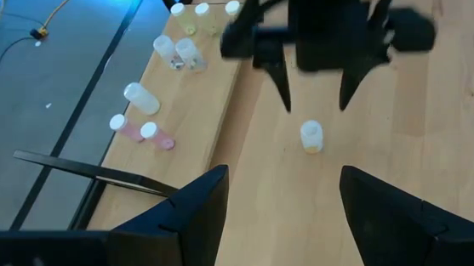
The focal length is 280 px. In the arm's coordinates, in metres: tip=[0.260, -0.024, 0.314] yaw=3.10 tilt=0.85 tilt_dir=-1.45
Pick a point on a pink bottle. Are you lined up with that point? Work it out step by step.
Pink bottle: at (151, 133)
Spot straight below the gripper: (309, 253)
Offset right in the image ≈ -0.217 m
Offset up in the image ≈ 0.160 m
Image right, in the arm's axes = (cos(yaw), sin(yaw)) = (cos(3.10), sin(3.10)) = (-0.999, 0.042)
Image up, in the arm's axes = (-sin(yaw), cos(yaw)) = (-0.042, -0.999)
Move = offset right × image right + offset up × image up = -0.217 × (-0.999, 0.042) + 0.160 × (-0.042, -0.999) = (0.210, -0.169) m
Target = tip + move = (0.260, -0.024) + (0.210, -0.169) = (0.470, -0.193) m
Length of the move = √(0.210² + (-0.169)²) = 0.270 m
Lined up (within 0.02 m)? 0.270 ≥ 0.02, so no
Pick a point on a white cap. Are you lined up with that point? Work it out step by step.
White cap: at (117, 122)
Spot straight below the gripper: (309, 253)
Offset right in the image ≈ -0.282 m
Offset up in the image ≈ 0.185 m
Image right, in the arm's axes = (cos(yaw), sin(yaw)) = (cos(3.10), sin(3.10)) = (-0.999, 0.042)
Image up, in the arm's axes = (-sin(yaw), cos(yaw)) = (-0.042, -0.999)
Move = offset right × image right + offset up × image up = -0.282 × (-0.999, 0.042) + 0.185 × (-0.042, -0.999) = (0.274, -0.197) m
Target = tip + move = (0.260, -0.024) + (0.274, -0.197) = (0.534, -0.221) m
Length of the move = √(0.274² + (-0.197)²) = 0.337 m
Lined up (within 0.02 m)? 0.337 ≥ 0.02, so no
